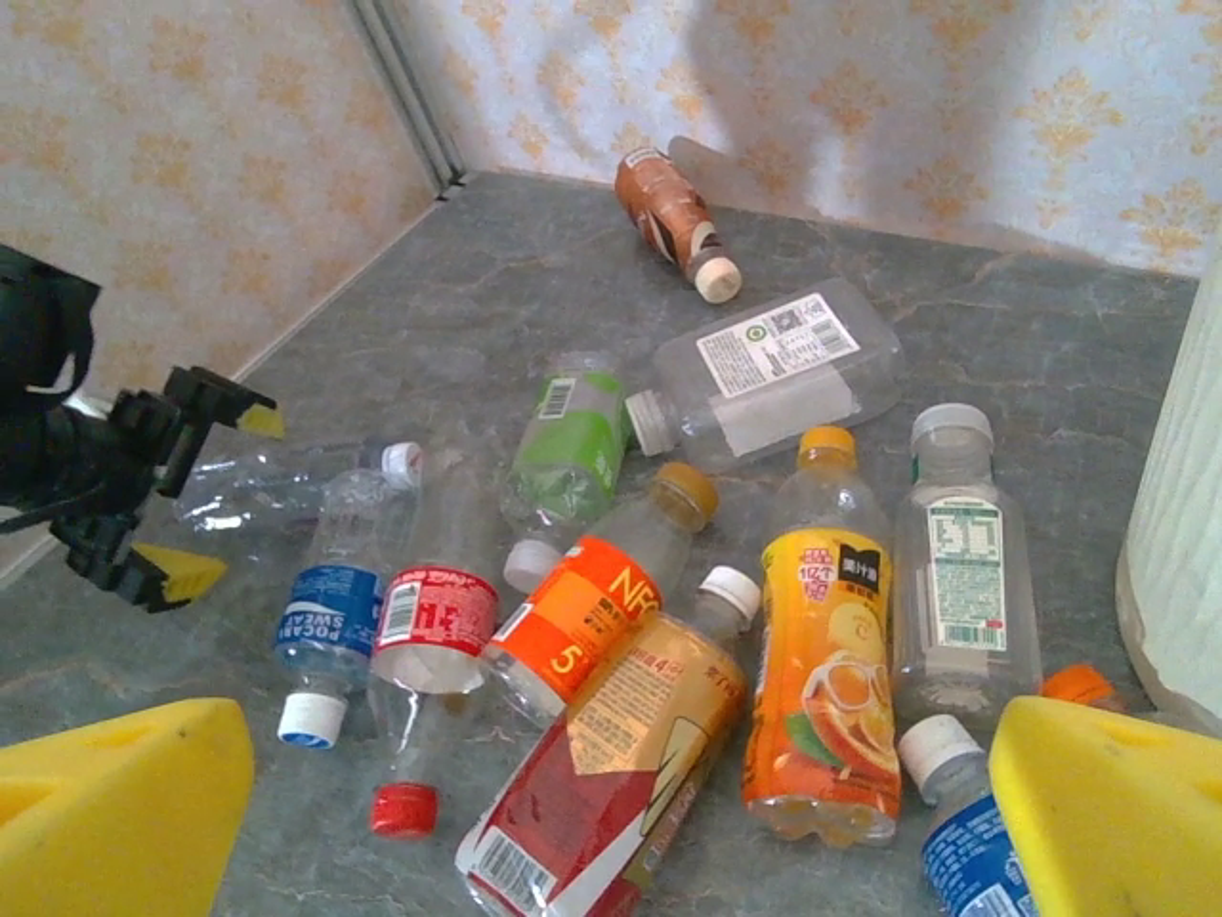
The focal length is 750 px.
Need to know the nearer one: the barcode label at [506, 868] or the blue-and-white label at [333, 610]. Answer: barcode label
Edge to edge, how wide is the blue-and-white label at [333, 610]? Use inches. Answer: 1.9
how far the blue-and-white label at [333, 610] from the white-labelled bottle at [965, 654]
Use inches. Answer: 12.3
